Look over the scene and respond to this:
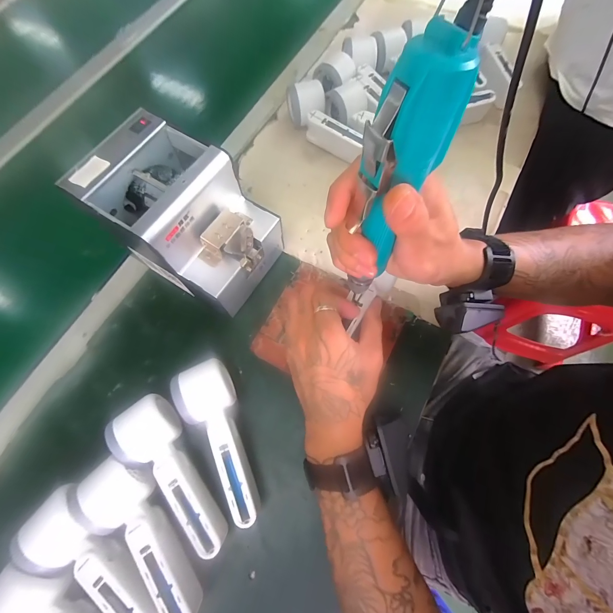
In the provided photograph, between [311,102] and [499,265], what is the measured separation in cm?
38.0

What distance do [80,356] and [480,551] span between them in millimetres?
521

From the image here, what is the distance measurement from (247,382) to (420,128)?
1.034 feet

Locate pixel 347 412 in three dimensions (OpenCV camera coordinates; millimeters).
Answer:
(36, 95, 268)

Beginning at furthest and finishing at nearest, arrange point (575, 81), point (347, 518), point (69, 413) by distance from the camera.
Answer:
1. point (575, 81)
2. point (69, 413)
3. point (347, 518)

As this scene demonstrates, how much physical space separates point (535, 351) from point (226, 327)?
0.978 meters

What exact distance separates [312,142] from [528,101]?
385 millimetres

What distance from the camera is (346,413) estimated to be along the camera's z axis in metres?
0.268

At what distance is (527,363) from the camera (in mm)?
1010

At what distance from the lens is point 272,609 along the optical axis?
0.296 m

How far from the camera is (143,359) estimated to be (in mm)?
373

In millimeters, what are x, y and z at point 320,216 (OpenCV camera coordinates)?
(21, -133, 442)

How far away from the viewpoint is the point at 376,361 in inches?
10.94

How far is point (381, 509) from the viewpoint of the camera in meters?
0.260

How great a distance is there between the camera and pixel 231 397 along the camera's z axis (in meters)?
0.331

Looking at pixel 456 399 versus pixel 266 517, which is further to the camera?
pixel 456 399

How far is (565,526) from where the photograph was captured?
0.219m

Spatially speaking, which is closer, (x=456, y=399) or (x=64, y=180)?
(x=64, y=180)

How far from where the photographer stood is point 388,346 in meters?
0.338

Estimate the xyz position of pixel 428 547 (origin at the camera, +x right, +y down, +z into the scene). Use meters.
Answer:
(0.169, 0.335, 0.416)

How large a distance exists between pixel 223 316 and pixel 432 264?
0.858 feet

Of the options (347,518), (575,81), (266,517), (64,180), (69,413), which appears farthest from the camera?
(575,81)

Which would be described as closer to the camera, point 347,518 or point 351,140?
point 347,518
